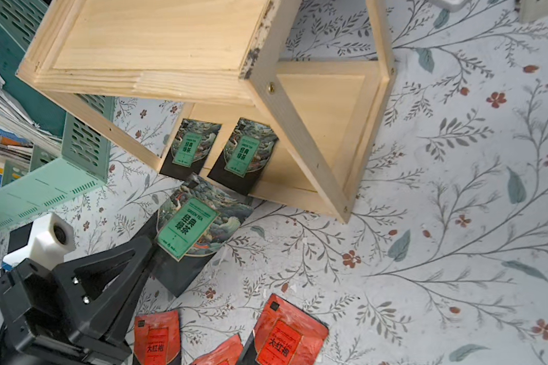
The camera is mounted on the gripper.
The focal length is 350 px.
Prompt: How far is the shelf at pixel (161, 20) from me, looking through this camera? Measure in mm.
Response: Looks like 289 millimetres.

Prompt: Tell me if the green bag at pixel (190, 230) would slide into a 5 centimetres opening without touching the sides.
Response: No.

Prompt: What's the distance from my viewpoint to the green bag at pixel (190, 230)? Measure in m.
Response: Looks like 0.279 metres.

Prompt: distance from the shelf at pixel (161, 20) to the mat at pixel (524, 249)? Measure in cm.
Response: Around 36.1 centimetres, point to point.

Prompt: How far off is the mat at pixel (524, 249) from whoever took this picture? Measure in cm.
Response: The mat at pixel (524, 249) sits about 30.1 centimetres away.

